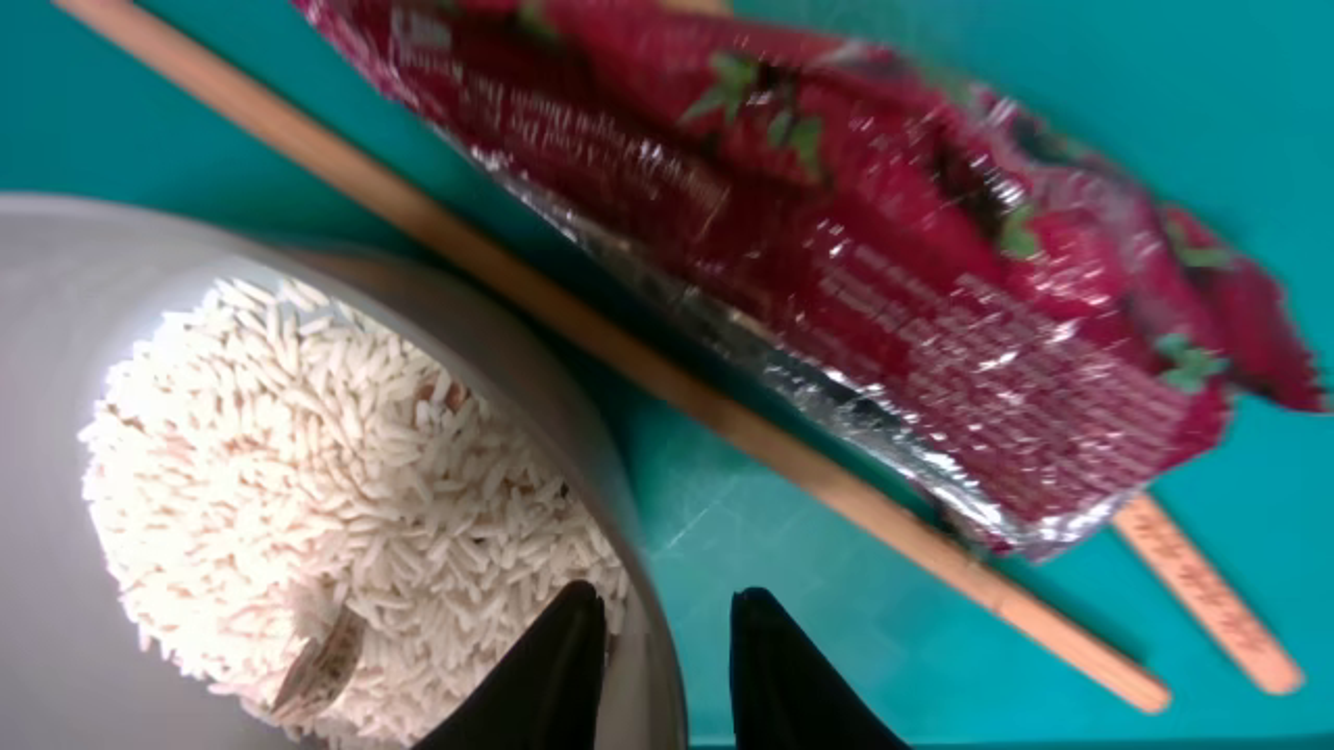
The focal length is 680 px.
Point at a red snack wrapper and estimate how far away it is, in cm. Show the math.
Pixel: (997, 315)
Opposite edges: (708, 343), (910, 62)
Size in the image = sqrt((910 - 708)**2 + (343 - 62)**2) = 346 px
True size ~ 4.1 cm
Depth = focal length * true size / size in the image = 680 * 4.1 / 346 = 8.1 cm
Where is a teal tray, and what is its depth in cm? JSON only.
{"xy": [1182, 82], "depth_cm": 9.2}
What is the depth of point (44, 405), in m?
0.105
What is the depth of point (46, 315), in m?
0.100
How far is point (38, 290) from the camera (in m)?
0.098
